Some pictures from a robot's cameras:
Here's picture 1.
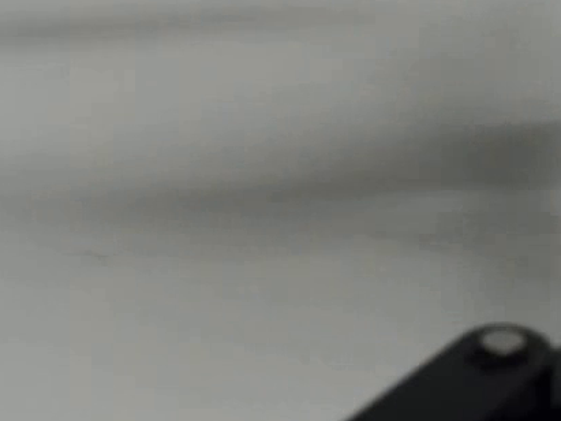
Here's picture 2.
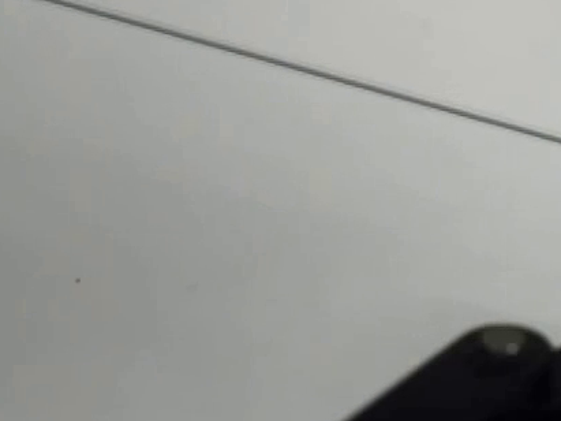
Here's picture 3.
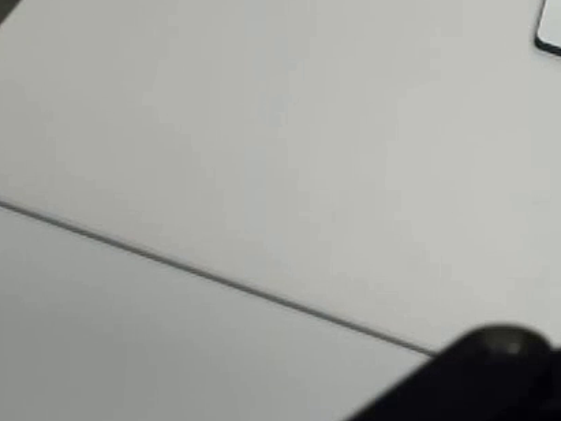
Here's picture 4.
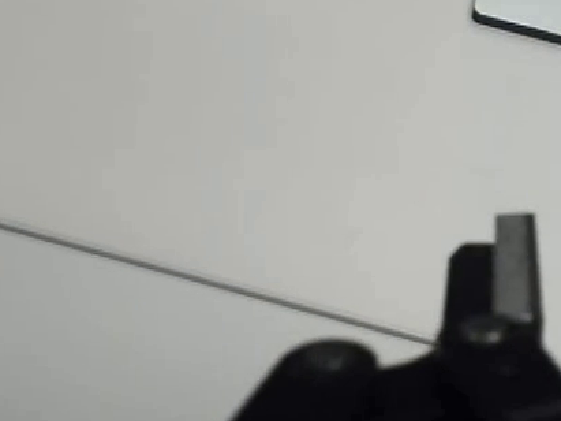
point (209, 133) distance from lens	40 centimetres
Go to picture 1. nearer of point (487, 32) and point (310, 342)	point (487, 32)
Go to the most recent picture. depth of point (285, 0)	45 centimetres
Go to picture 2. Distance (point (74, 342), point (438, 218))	13 centimetres
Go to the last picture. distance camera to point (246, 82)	42 centimetres
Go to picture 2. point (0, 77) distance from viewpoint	38 centimetres
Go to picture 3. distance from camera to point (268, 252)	40 centimetres
